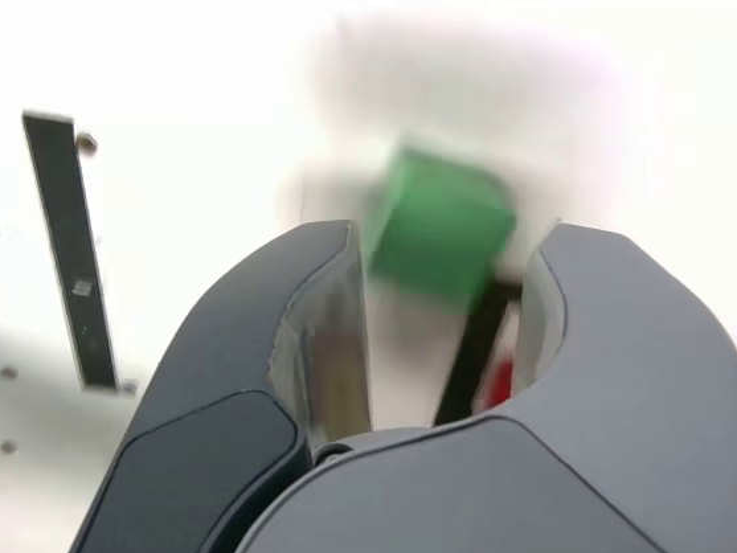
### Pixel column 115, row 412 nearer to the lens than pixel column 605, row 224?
no

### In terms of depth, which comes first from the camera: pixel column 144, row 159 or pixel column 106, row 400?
Pixel column 144, row 159 is nearer.

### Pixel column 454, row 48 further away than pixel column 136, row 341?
no

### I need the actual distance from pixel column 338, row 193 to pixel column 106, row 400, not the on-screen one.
It's about 17.9 cm.

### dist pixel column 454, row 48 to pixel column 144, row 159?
About 12.5 cm apart.

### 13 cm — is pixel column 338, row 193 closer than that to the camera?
no

